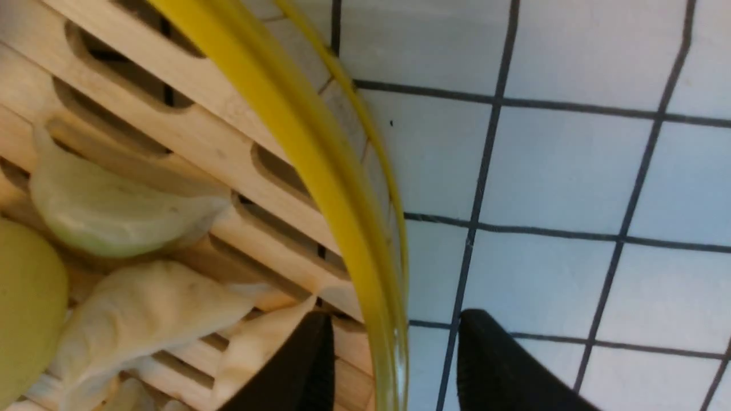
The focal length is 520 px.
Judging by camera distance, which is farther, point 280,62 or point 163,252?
point 163,252

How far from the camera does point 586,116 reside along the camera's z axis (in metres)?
0.153

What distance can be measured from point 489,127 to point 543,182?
25mm

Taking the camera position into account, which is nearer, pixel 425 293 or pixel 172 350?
pixel 172 350

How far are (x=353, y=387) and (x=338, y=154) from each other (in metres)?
0.086

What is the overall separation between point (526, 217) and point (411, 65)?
6.0cm

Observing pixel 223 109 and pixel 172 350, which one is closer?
pixel 223 109

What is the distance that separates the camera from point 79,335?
0.129 metres

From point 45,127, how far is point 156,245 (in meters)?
0.041

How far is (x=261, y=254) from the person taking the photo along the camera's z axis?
0.469 feet

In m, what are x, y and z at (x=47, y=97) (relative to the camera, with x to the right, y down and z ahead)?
(-0.082, -0.029, 0.130)

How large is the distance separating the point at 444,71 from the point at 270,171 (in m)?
0.057

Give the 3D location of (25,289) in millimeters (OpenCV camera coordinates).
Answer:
(-82, 18, 122)

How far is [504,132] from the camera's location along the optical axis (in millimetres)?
156

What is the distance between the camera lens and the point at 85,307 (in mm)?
132

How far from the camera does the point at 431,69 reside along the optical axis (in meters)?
0.150

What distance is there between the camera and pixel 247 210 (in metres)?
0.144

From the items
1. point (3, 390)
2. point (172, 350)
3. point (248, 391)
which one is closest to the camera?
point (248, 391)

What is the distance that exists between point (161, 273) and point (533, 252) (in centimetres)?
11.3

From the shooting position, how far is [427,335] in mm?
184

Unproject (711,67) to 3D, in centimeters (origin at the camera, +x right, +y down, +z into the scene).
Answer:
(9.4, -4.2, 14.6)

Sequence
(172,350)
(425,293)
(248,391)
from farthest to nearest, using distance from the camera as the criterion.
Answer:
(425,293) > (172,350) > (248,391)

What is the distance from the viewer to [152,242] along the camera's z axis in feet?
0.415
